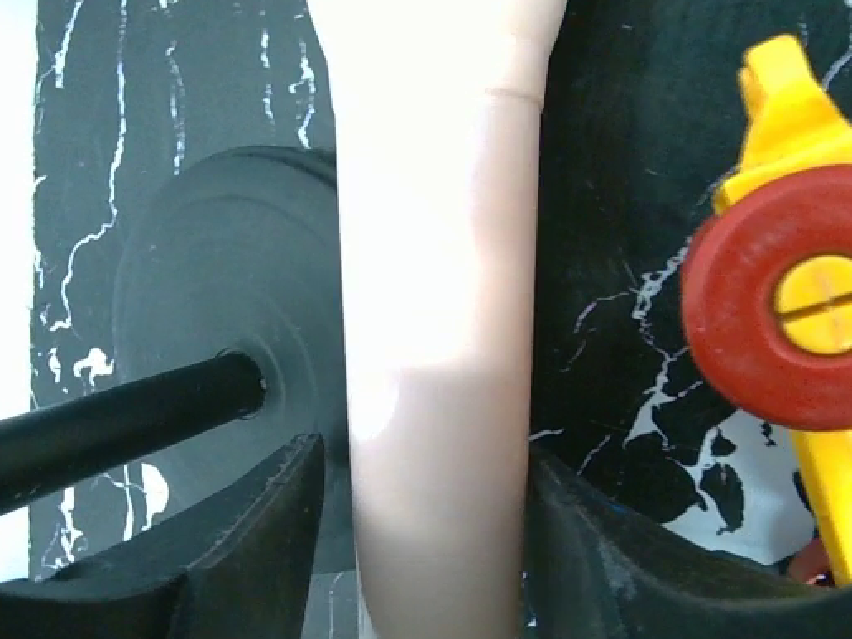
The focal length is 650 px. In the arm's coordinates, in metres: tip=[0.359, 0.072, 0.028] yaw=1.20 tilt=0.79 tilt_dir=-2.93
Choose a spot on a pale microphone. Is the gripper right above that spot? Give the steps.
Pale microphone: pixel (439, 273)
Where the gripper would land: (418, 456)
Gap right in the picture ≈ 0.020 m
Gap up in the picture ≈ 0.045 m
Picture right, in the arm's axes = (cos(yaw), sin(yaw)) = (cos(1.20), sin(1.20)) = (0.362, 0.932)
Picture up, in the arm's axes = (-sin(yaw), cos(yaw)) = (-0.932, 0.362)
Move = gap right × picture right + gap up × picture up = 0.020 × (0.362, 0.932) + 0.045 × (-0.932, 0.362) = (-0.035, 0.035) m
New position = tip + move = (0.359, 0.072) + (-0.035, 0.035) = (0.324, 0.107) m
Length of the move = √((-0.035)² + 0.035²) = 0.049 m
Lined up (within 0.02 m)? 0.049 ≥ 0.02, so no
